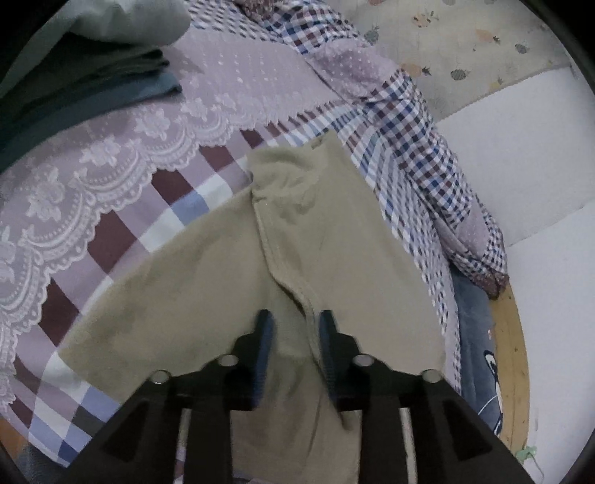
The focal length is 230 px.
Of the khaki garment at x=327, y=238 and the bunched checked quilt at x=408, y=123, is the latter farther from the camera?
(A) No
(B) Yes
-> B
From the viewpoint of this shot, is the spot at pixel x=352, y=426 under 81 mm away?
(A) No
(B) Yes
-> A
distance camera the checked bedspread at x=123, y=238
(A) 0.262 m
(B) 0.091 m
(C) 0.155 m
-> B
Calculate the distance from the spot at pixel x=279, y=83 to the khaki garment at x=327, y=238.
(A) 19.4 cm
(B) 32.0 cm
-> B
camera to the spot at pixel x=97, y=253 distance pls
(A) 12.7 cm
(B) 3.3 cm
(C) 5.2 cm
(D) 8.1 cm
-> D
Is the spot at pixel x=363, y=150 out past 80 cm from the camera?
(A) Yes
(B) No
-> B
